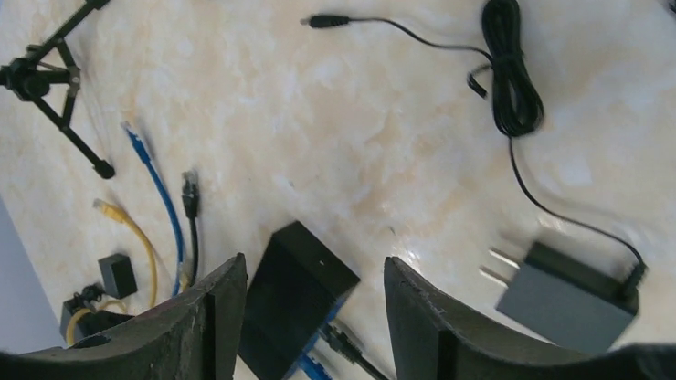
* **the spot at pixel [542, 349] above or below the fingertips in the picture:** below
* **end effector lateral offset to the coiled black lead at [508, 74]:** 86 millimeters to the right
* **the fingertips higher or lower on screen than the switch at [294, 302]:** higher
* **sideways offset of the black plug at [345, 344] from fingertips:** 19 millimeters to the right
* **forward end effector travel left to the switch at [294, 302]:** 52 millimeters
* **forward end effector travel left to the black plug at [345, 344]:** 28 millimeters
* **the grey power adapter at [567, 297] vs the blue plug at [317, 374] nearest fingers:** the grey power adapter
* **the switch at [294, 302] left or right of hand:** left
